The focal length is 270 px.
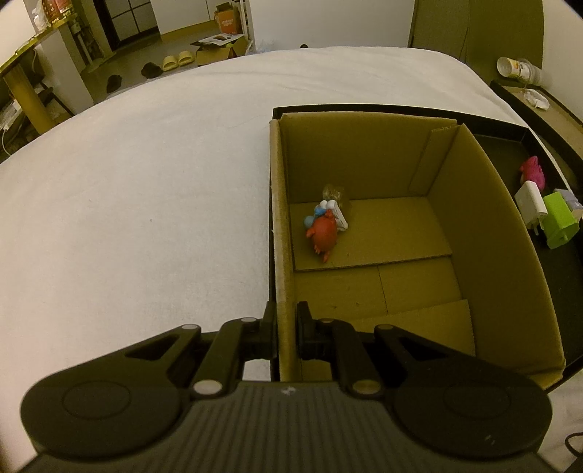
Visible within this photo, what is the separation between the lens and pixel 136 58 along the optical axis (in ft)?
5.51

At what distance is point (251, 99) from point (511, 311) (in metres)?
0.41

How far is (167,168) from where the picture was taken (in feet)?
1.00

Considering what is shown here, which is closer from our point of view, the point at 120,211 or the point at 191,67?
the point at 120,211

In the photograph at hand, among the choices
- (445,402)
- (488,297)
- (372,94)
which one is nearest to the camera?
(445,402)

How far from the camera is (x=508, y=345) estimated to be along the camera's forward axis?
136 millimetres

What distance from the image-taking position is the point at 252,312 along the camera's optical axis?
0.21 m

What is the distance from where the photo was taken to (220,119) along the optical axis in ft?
1.14

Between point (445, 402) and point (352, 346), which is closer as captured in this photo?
point (445, 402)

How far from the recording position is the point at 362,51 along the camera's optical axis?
0.44 meters

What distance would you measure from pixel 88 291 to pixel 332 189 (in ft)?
0.88

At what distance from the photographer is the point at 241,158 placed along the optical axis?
0.30 m

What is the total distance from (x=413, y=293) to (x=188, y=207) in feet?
0.76

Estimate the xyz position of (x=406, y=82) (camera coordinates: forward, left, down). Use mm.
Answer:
(378, -207, -277)

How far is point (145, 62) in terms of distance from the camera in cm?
157.8

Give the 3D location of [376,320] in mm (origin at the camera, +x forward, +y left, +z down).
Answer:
(191, -68, 58)

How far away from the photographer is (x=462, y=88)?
0.37 metres

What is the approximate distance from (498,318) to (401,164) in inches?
5.89

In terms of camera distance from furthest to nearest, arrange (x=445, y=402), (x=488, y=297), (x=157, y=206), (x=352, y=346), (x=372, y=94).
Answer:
(x=372, y=94), (x=157, y=206), (x=488, y=297), (x=352, y=346), (x=445, y=402)

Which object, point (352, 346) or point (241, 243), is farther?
point (241, 243)

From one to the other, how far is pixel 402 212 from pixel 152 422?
24.5 centimetres

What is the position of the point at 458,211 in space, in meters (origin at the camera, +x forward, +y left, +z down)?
(0.197, -0.146, -0.026)

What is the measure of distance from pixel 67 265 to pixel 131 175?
14.3 cm
